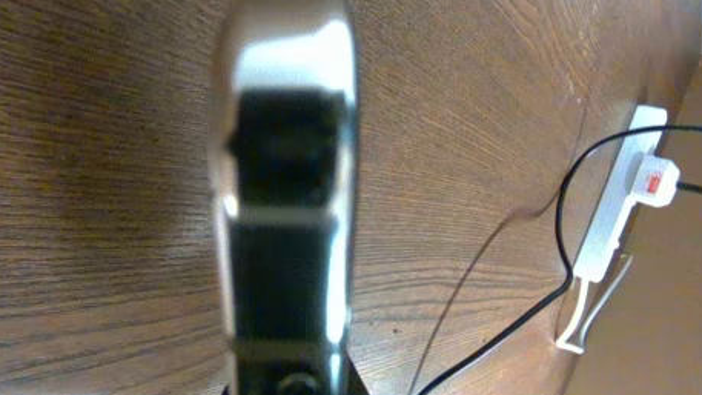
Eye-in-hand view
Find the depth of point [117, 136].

~0.109 m

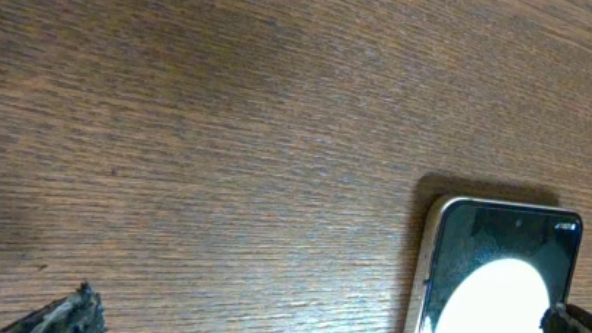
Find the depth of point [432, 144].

~0.154 m

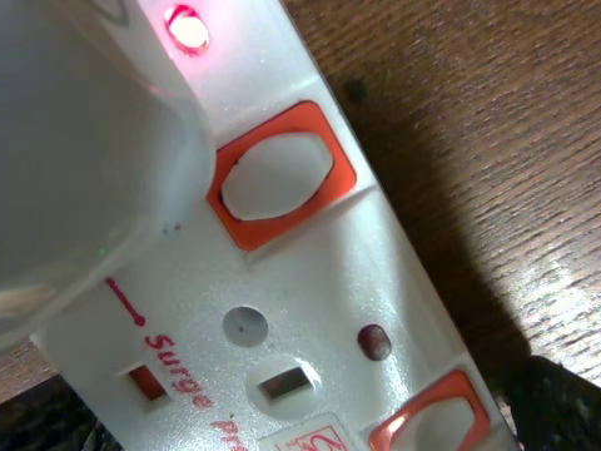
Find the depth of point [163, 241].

~0.063 m

